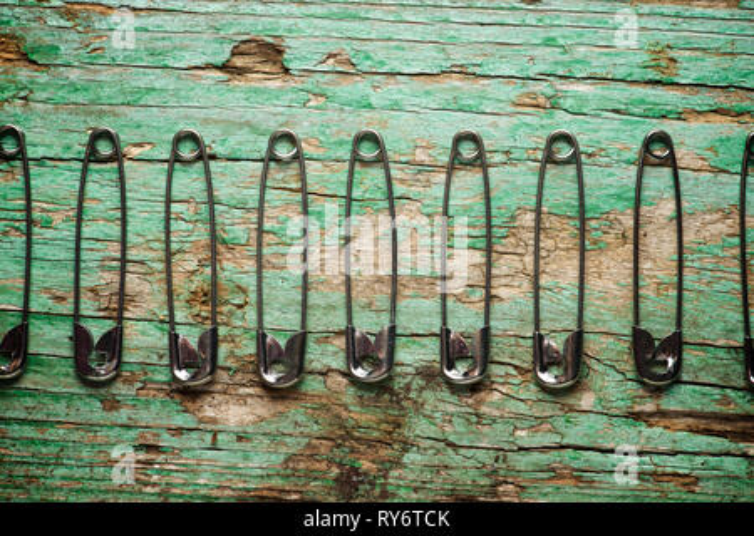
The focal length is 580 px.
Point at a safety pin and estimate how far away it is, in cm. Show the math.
Location: (267, 340)
Endpoints: (280, 387), (284, 129)
Apparent span = sqrt((284 - 280)^2 + (387 - 129)^2) = 258 px
True span ≈ 3.8 cm
Depth = focal length * true span / apparent span = 580 * 3.8 / 258 = 8.5 cm
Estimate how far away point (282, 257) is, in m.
0.087
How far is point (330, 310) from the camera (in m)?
0.087
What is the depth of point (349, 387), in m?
0.087
